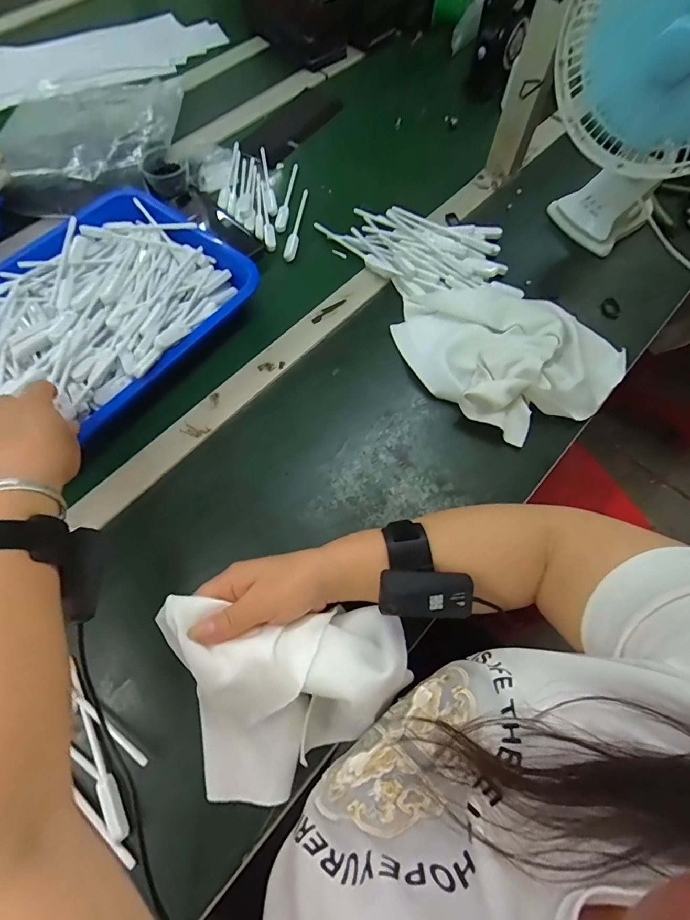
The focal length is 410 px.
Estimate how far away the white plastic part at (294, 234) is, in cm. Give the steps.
Opposite edges: (306, 188), (287, 263)
Actual size ~ 10.9 cm
Size in pixels = sqrt((306 - 287)**2 + (263 - 188)**2) = 77 px
Distance from the camera = focal length * actual size / size in pixels = 410 * 10.9 / 77 = 58.0 cm
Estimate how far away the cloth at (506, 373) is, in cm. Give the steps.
Opposite edges: (406, 296), (591, 416)
Actual size ~ 25.6 cm
Size in pixels = sqrt((591 - 406)**2 + (416 - 296)**2) = 221 px
Distance from the camera = focal length * actual size / size in pixels = 410 * 25.6 / 221 = 47.5 cm
